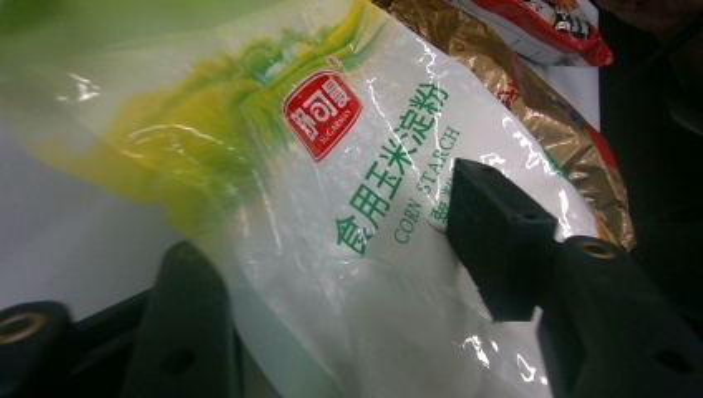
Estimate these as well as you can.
Depth to pixel <420, 252>, please. 97 millimeters.
Give me the range from the camera to pixel <370, 35>. 114 millimeters.
Estimate the true distance between pixel <420, 252> and pixel <334, 292>. 26 millimeters.
